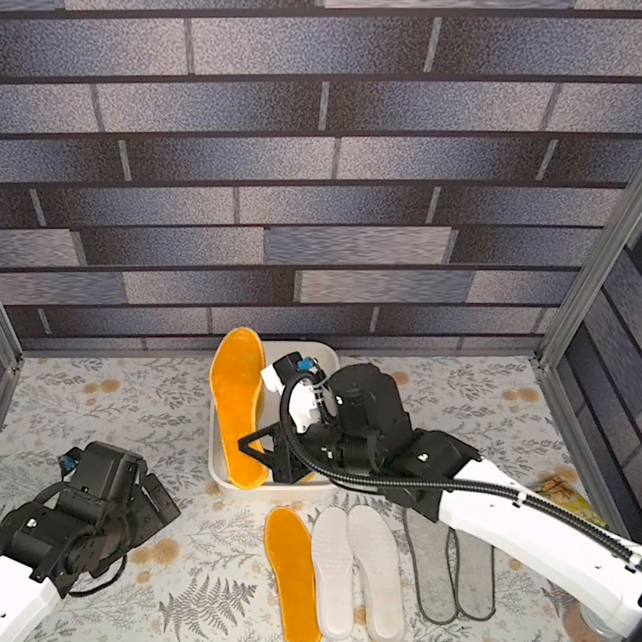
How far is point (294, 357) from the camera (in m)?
0.67
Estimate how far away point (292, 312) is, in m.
1.20
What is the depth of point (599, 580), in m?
0.45
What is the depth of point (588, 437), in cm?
114.6
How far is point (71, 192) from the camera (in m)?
0.99
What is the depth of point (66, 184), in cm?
97.6
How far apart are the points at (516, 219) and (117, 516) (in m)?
0.89
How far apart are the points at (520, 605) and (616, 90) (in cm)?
81.1
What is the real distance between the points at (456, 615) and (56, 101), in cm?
101.1
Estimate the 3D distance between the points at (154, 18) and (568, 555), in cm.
84.5
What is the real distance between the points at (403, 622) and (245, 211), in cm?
74.7
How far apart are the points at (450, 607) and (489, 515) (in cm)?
43.3
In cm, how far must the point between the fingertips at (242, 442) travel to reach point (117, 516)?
19.0
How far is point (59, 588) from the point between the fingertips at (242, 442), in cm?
30.5
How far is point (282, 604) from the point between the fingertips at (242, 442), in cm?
30.8
